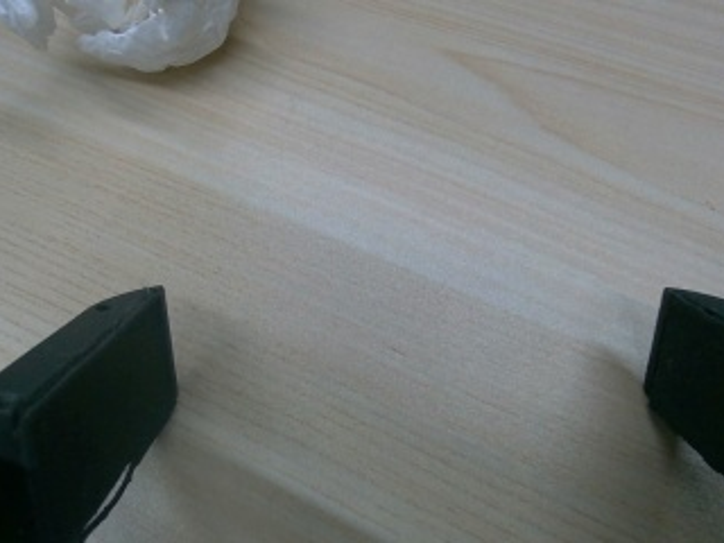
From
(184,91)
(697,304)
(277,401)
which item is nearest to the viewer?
(697,304)

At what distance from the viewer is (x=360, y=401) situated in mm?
96

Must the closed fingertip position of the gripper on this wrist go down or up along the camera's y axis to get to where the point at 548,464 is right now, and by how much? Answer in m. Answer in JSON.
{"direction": "down", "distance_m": 0.029}

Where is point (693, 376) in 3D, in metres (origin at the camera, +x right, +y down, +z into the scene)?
(0.050, 0.016, 0.074)

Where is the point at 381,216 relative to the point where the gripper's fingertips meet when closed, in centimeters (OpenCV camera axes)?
(-0.5, -1.9, 0.3)

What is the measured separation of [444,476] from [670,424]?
0.133 ft

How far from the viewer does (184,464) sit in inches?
3.57

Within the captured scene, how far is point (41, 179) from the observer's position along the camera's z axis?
4.73 inches

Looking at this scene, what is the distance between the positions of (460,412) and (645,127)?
0.297 ft

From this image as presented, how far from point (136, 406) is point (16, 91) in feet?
0.37

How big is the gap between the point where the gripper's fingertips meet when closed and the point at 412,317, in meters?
0.009

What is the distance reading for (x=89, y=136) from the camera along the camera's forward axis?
0.414 feet

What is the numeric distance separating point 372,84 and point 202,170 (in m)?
0.05

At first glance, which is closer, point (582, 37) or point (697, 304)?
point (697, 304)

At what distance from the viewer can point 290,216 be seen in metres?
0.12

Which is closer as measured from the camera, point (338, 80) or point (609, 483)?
point (609, 483)

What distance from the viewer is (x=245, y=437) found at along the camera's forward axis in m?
0.09

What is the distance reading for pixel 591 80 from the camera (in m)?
0.13

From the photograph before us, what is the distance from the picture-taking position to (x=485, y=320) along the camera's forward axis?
10.3 cm

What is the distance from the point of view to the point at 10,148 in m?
0.12

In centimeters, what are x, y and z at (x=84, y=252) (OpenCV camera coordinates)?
(-6.3, -0.4, 11.1)

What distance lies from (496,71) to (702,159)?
5.7 cm

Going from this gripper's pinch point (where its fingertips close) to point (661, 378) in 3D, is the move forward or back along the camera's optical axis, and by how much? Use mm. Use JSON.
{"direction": "back", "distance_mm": 32}

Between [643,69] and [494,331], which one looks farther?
[643,69]

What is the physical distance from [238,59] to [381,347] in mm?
93

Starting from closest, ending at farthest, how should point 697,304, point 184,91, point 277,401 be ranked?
1. point 697,304
2. point 277,401
3. point 184,91

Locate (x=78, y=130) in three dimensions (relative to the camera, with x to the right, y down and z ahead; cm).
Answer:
(-7.4, -3.7, 12.7)
